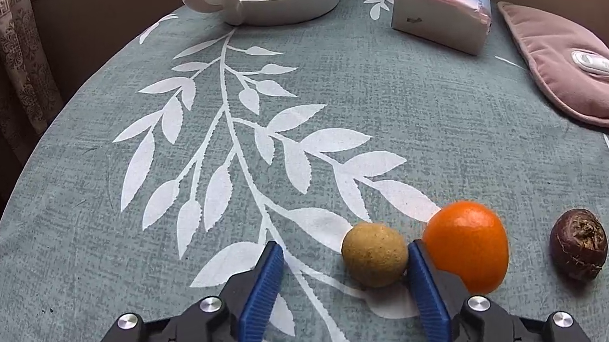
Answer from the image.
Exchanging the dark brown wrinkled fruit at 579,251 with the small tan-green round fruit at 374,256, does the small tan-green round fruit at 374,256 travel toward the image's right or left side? Right.
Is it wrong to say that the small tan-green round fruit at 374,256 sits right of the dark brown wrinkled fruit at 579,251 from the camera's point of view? Yes.
